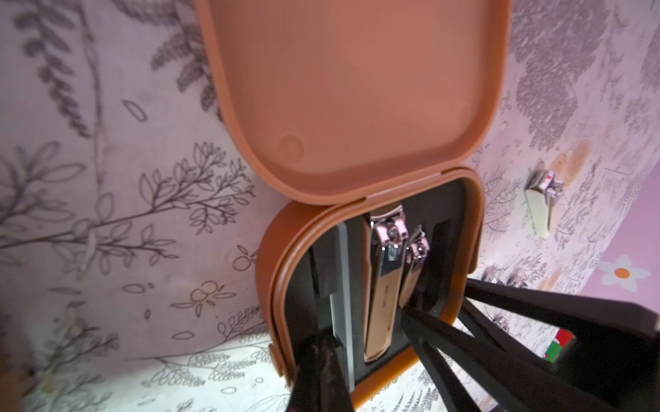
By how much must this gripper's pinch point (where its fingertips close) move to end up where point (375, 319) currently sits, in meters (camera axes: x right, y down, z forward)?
(0.023, -0.007, 0.005)

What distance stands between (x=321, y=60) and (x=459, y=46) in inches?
2.18

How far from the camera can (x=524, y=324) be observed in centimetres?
29.3

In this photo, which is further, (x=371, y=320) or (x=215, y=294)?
(x=371, y=320)

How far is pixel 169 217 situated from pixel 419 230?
0.303 ft

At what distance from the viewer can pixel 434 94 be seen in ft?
0.27

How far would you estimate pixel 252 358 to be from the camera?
0.09m

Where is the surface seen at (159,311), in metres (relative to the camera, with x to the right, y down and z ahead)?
(-0.048, 0.027, 0.069)

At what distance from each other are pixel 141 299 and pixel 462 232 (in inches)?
5.24

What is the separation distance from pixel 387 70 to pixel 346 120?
2.0cm

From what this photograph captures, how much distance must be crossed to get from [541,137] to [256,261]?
0.19 m

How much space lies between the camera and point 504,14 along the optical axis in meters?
0.08

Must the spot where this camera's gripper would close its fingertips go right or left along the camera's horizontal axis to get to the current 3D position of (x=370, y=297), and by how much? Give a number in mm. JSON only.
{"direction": "right", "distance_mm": 20}

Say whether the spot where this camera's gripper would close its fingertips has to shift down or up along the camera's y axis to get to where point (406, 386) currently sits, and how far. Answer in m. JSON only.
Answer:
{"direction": "down", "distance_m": 0.073}

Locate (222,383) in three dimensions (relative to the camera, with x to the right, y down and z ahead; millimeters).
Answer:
(-39, 62, 89)

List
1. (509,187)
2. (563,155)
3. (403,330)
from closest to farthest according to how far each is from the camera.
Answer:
(403,330)
(509,187)
(563,155)

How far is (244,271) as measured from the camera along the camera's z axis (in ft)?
0.25

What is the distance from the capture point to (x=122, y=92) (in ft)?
0.16

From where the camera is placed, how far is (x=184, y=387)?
3.24 inches

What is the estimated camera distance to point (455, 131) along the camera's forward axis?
91 millimetres

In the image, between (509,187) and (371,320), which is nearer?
(371,320)

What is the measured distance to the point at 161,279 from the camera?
0.07 metres

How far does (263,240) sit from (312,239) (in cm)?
1.8

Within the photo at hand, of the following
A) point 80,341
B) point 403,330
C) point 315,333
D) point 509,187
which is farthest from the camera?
point 509,187

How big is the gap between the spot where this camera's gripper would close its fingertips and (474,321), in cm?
9.1

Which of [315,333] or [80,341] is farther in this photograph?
[315,333]

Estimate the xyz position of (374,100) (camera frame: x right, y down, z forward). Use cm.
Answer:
(1.6, -3.3, 7.2)
